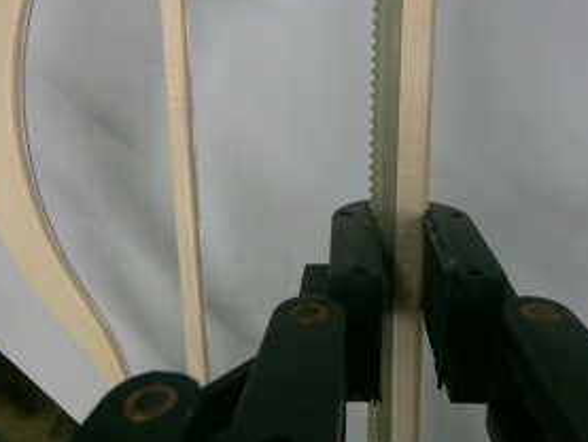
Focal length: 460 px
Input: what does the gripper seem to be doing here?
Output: It seems to be gripping, or closing on, a long pale strip between its two jaws.
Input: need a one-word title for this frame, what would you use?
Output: Gripping
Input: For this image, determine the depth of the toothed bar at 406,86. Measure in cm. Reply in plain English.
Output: That's 7.8cm.
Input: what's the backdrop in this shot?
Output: A plain pale grey surface with some soft shadows on it.
